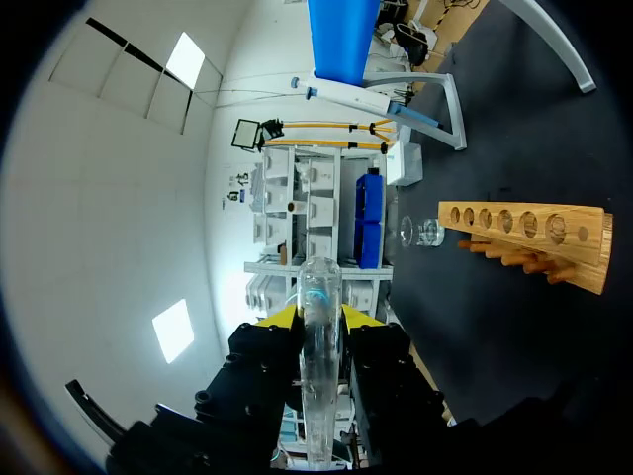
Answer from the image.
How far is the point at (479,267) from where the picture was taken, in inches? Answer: 10.2
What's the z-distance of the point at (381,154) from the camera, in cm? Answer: 180.6
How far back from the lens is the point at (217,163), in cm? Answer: 236.5
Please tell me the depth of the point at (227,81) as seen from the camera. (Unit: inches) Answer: 87.6
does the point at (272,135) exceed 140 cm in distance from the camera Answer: yep
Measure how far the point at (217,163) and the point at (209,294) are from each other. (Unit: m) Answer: 1.794
